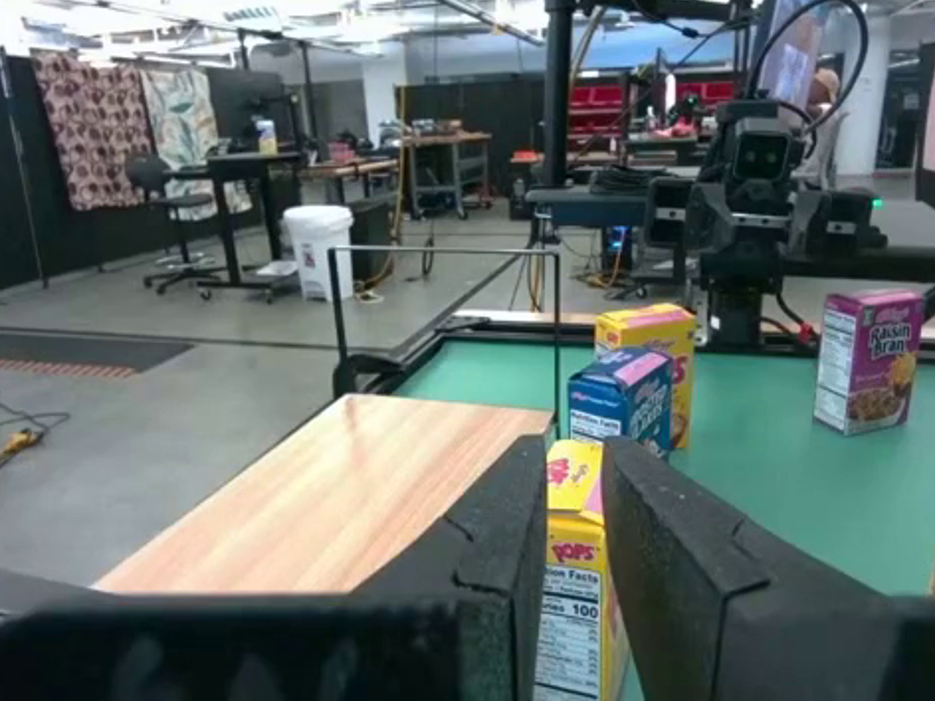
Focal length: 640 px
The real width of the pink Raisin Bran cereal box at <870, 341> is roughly 8.2 cm.
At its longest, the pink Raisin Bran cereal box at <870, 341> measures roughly 12.4 cm.
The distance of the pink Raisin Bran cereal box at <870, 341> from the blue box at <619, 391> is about 29.3 cm.
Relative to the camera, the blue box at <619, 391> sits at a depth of 38.3 cm.
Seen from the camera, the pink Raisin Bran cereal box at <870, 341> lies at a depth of 54.5 cm.
